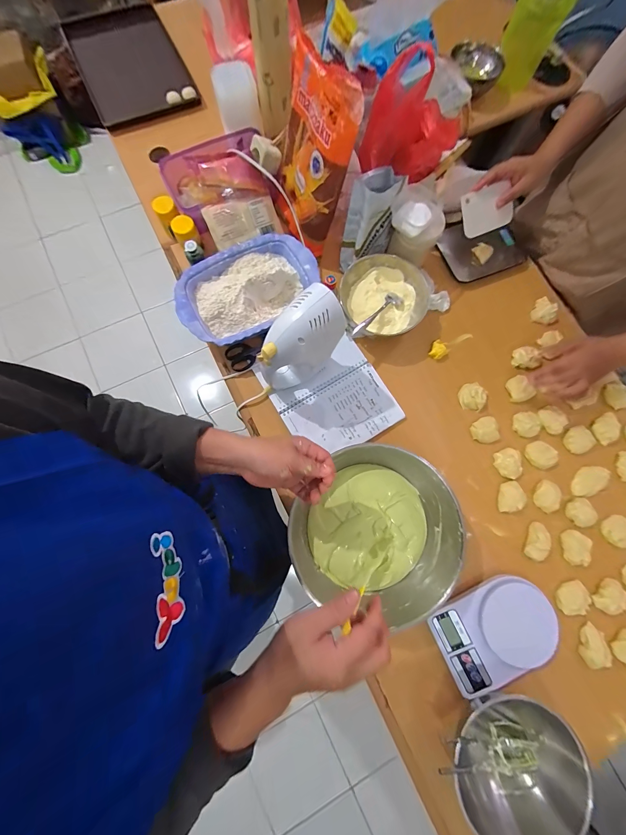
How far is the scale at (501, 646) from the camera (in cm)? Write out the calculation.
Opposite edges: (445, 660), (551, 604)
Actual size ≈ 19.8 cm
Apparent size = √((551 − 445)² + (660 − 604)²) = 120 px
Focal length ≈ 290 px
Distance from the camera = focal length × actual size / apparent size = 290 × 19.8 / 120 = 47.9 cm
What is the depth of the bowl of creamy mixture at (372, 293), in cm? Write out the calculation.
Opposite edges: (337, 292), (432, 292)
Actual size ≈ 19.2 cm
Apparent size = 432 − 337 = 95 px
Distance from the camera = focal length × actual size / apparent size = 290 × 19.2 / 95 = 58.6 cm
